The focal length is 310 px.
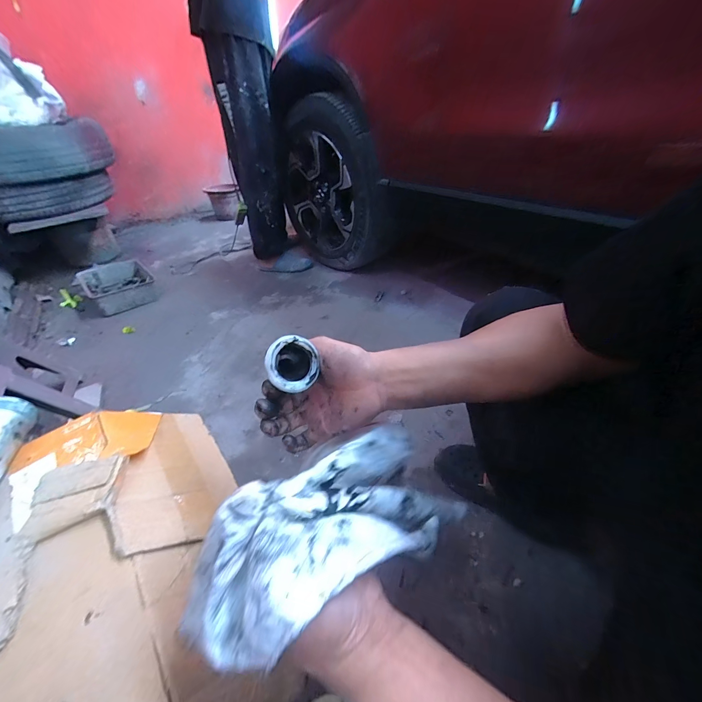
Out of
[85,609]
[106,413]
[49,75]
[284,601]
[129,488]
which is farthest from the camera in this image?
[49,75]

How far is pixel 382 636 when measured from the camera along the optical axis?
20.1 cm

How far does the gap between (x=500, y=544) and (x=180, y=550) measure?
0.551 meters

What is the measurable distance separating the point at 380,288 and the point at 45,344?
132.2 cm

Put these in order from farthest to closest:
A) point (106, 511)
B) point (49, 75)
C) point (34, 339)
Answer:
1. point (49, 75)
2. point (34, 339)
3. point (106, 511)

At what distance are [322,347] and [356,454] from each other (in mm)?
107

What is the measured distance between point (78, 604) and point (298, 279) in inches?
53.24

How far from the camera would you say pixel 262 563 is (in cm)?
19.4

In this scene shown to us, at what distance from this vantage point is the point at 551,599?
1.710ft

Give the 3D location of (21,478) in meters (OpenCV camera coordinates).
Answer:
(-0.385, 0.148, 0.368)

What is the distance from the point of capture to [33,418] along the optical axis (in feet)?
1.335

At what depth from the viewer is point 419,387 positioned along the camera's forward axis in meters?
0.316

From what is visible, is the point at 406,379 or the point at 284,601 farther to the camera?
the point at 406,379

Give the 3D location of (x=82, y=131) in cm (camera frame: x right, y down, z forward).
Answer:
(-117.5, -96.3, 138.1)

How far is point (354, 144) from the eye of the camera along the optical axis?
110.8cm

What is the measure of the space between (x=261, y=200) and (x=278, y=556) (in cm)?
144.9

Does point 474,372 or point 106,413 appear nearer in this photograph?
point 474,372

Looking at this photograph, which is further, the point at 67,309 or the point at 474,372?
the point at 67,309

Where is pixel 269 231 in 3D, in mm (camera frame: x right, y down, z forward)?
(-390, -573, 1506)

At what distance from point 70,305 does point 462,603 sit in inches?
71.50

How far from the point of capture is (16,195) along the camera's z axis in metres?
1.325

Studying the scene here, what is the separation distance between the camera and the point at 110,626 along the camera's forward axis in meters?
0.263

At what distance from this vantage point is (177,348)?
1131 mm
